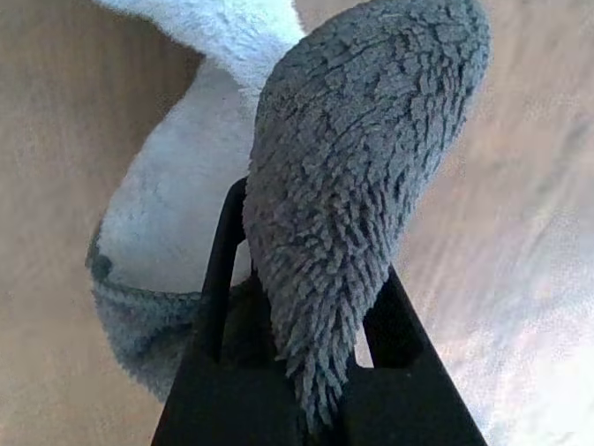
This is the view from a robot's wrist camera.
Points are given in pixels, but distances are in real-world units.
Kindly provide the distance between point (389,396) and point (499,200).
Close to 29.9 cm.
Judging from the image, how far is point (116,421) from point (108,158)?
Best guess: 15.1 cm.
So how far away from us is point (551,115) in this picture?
Roughly 35.0 cm.
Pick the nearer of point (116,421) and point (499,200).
Point (116,421), it seems.
